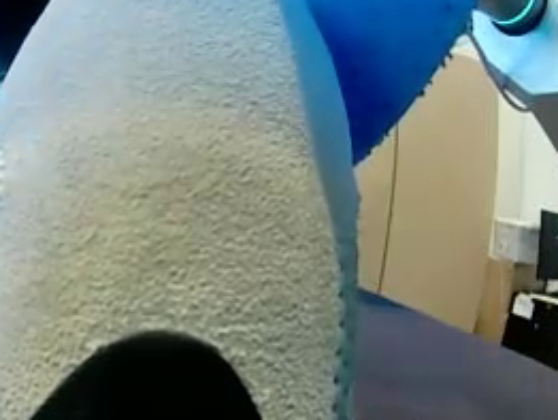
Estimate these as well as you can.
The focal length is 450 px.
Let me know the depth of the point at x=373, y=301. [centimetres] Roughly 46.8 cm
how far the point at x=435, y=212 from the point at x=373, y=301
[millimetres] Roughly 2394 mm
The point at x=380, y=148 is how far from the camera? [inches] Roughly 100.8 in
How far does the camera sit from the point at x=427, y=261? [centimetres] Roughly 270.2 cm
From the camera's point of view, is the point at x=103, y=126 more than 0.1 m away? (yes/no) No
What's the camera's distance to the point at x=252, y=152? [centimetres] Roughly 6.4 cm
